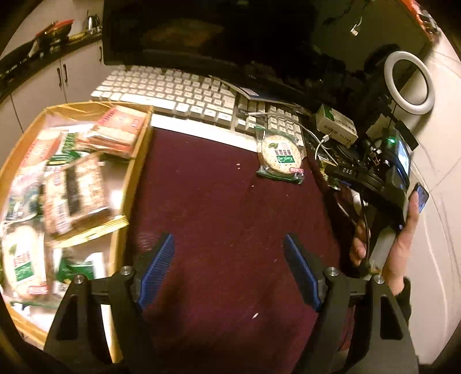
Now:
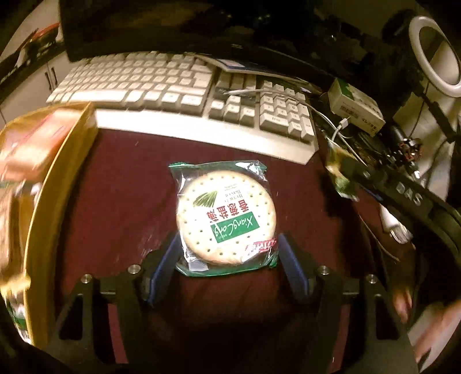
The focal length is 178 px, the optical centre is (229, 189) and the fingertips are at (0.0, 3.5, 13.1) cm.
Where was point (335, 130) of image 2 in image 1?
[319, 143]
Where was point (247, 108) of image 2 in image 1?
[260, 126]
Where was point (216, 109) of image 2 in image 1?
[241, 125]
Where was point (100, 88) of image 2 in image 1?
[149, 95]
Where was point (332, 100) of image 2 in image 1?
[318, 121]
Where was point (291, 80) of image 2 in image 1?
[289, 105]
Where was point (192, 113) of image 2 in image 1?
[223, 125]
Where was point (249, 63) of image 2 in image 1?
[260, 91]
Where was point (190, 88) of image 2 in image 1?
[222, 107]
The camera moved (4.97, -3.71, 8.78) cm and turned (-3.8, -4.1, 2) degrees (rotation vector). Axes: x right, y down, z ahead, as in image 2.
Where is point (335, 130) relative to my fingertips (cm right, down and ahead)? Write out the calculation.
Match in image 1: (319, 143)
Lens distortion: too large to triangulate
Estimated depth ≈ 22.2 cm
Right of the camera ≈ 16.0 cm
Down from the camera ≈ -9.0 cm
Offset = (right, down, depth) − fingertips = (16.0, -9.0, 22.2) − (0.0, 3.5, 13.1) = (16.0, -12.5, 9.1) cm
Between the fingers? no
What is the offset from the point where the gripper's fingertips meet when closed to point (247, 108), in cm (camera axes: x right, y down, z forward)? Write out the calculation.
Match in image 1: (260, 126)
Lens distortion: too large to triangulate
Estimated depth ≈ 18.7 cm
Right of the camera ≈ 2.1 cm
Down from the camera ≈ -9.2 cm
Offset = (right, down, depth) − fingertips = (2.1, -9.2, 18.7) − (0.0, 3.5, 13.1) = (2.1, -12.7, 5.6) cm
Between the fingers? no
